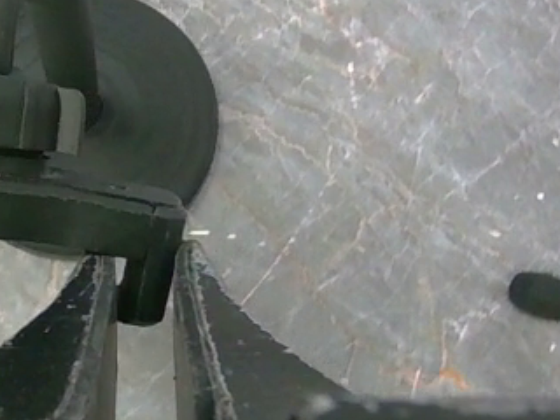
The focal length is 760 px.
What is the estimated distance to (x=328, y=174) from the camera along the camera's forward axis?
32.5 cm

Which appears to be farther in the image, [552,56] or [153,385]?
[552,56]

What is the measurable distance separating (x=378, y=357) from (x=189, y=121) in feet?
0.397

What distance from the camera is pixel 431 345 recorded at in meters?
0.321

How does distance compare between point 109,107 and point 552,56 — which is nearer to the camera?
point 109,107

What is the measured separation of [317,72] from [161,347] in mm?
253

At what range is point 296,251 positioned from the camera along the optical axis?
0.315 m

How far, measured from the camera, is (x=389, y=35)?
34.3cm

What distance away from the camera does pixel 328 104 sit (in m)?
0.330

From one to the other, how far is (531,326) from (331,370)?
86 millimetres

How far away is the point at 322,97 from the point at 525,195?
0.096 meters

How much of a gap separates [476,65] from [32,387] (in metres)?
0.307

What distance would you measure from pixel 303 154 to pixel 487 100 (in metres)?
0.087

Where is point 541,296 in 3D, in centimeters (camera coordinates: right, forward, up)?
(9.9, 31.6, -3.3)

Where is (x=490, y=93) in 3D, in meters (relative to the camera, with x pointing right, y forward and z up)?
(0.091, 0.348, 0.052)

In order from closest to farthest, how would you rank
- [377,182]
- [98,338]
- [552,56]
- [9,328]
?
[98,338] → [9,328] → [377,182] → [552,56]

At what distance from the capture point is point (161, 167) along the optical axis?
301 millimetres

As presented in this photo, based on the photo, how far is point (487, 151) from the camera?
1.125 feet

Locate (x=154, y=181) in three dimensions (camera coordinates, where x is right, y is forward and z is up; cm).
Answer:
(-5.0, 29.9, 1.2)

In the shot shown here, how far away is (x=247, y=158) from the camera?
318 mm

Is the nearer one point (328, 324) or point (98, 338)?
point (98, 338)

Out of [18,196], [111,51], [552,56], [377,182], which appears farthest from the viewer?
[552,56]

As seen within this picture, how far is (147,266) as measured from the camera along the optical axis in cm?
12.9
